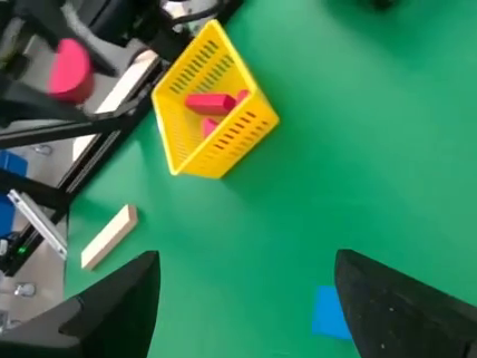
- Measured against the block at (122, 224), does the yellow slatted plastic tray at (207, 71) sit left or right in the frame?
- Right
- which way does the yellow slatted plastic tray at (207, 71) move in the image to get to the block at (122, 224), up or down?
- Down
